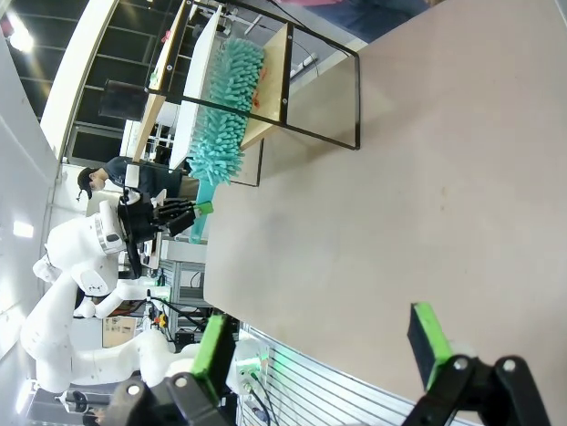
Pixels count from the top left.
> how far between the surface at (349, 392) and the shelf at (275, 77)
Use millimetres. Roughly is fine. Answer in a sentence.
I get 673 mm.
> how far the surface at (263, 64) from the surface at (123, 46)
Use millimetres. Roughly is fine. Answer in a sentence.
I get 5155 mm.
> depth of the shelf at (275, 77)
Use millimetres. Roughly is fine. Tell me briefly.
Somewhere near 515 mm.
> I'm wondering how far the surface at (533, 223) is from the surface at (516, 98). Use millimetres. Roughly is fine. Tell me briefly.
About 151 mm, straight-line.
